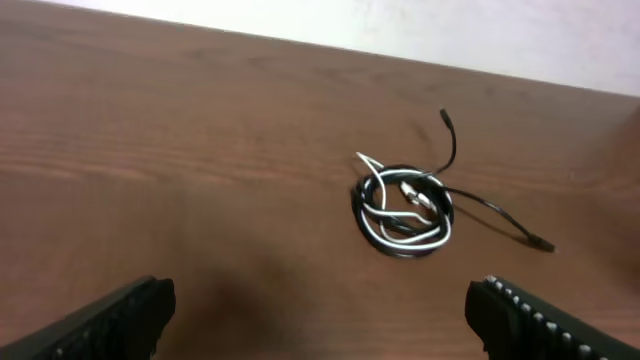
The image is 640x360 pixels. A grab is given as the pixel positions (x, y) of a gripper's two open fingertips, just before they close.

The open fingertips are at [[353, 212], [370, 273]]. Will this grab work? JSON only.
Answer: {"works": false, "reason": "slips"}

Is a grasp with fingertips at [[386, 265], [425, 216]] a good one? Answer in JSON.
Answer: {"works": false, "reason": "slips"}

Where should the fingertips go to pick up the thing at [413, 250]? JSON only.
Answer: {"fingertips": [[408, 204], [444, 273]]}

